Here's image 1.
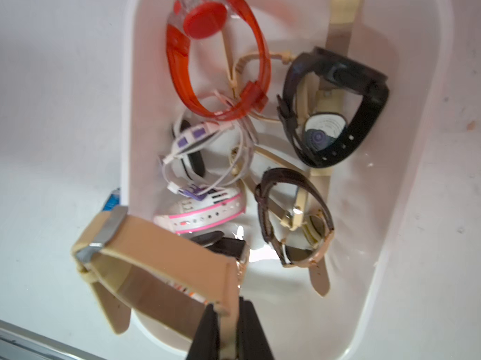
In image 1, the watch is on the right.
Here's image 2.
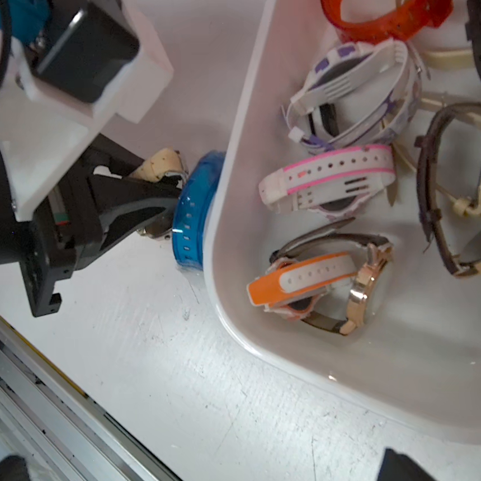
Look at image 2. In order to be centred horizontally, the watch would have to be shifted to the left.
